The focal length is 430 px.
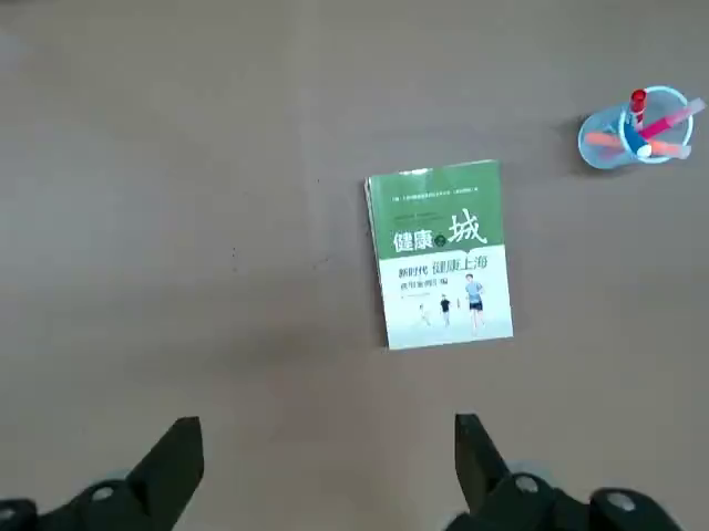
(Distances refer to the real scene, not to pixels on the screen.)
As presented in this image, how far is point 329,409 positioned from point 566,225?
1.455 feet

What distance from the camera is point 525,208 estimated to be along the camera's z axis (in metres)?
0.616

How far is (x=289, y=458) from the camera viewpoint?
0.654m

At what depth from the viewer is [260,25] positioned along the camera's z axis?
584 millimetres

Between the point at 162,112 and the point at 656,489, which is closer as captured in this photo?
the point at 162,112

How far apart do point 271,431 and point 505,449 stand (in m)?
0.359

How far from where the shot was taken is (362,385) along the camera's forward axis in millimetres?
642

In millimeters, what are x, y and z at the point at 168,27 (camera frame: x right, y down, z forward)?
(-256, -330, 582)

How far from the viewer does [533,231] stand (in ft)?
2.034

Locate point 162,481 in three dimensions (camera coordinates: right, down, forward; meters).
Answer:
(-0.052, 0.057, 0.113)

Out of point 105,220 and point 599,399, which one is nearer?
point 105,220

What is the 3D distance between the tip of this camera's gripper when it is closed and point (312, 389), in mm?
507

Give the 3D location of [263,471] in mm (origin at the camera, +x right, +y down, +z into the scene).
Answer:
(-143, 315, 656)

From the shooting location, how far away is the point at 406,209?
1.881ft

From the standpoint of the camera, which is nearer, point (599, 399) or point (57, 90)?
point (57, 90)

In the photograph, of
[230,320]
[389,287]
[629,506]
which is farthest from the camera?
[230,320]

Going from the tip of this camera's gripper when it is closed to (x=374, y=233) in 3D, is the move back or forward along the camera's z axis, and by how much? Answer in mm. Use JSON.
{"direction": "forward", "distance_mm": 424}

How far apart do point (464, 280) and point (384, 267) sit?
11.1cm

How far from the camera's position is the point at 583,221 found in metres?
0.620

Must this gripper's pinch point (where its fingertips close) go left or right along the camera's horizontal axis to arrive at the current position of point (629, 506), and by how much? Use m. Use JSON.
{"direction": "right", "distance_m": 0.064}

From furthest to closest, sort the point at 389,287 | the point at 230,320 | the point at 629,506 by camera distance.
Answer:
the point at 230,320 → the point at 389,287 → the point at 629,506

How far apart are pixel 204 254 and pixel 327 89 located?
0.960 ft

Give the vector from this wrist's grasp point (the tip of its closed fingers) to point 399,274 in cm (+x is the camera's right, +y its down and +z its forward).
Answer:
(6.8, -4.4, 42.9)

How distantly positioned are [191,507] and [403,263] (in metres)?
0.502

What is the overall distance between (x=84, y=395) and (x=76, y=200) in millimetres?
290

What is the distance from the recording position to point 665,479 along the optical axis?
0.665m

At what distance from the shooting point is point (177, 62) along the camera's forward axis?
0.588 meters
